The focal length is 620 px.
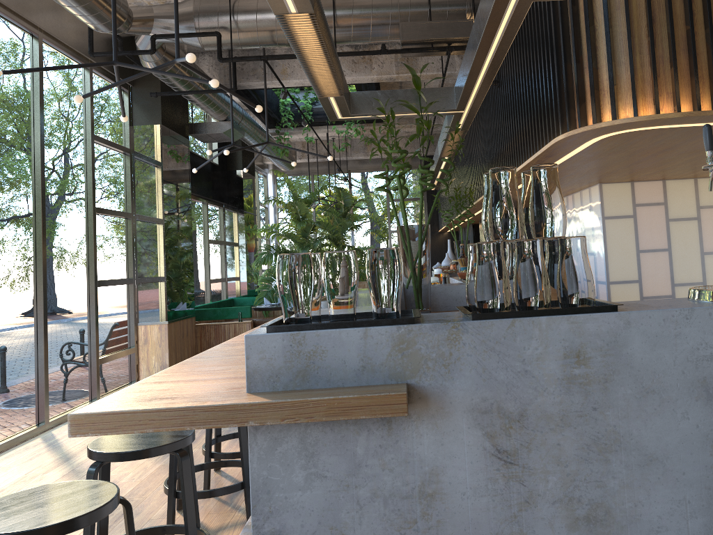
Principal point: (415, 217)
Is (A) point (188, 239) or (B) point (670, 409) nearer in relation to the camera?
(B) point (670, 409)

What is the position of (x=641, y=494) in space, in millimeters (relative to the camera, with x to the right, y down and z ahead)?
(595, 726, 1622)

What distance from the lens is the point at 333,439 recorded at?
1.61 m

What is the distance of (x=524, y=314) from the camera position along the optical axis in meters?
1.66

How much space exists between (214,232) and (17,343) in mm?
5944

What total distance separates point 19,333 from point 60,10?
322 centimetres

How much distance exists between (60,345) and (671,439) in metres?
6.14

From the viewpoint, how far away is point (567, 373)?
164 centimetres

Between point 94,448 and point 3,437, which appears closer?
point 94,448

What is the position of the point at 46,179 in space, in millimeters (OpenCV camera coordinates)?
(-3586, -375, 6004)

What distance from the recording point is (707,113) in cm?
320

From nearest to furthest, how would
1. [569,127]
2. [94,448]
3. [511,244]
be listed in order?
1. [511,244]
2. [94,448]
3. [569,127]

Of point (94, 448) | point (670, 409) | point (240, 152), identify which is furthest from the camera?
point (240, 152)

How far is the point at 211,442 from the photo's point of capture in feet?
12.8

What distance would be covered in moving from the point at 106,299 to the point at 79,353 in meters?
0.80

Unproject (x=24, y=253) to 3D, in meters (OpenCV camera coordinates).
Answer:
(-3.54, 0.32, 5.60)

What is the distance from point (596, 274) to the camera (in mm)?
6490

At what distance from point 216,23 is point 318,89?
119 inches

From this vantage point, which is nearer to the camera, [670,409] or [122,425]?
[122,425]

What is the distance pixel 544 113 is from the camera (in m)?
4.14

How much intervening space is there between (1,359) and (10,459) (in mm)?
852

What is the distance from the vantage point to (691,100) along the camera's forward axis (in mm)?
3304

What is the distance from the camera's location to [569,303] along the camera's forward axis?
1694 millimetres
